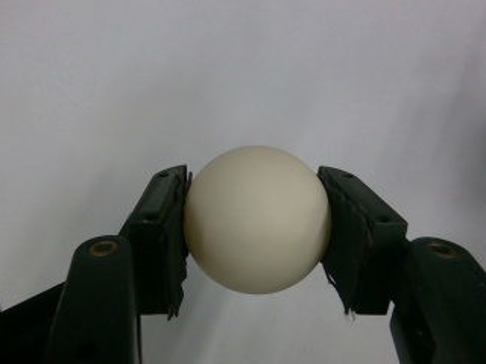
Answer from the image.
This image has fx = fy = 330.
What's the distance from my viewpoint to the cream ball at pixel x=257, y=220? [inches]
2.9
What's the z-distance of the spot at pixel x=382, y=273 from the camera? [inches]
2.7
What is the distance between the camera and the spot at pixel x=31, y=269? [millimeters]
177
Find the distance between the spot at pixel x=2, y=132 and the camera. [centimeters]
19.8
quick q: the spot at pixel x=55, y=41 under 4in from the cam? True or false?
false
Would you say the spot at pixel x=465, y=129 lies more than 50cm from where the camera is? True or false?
false
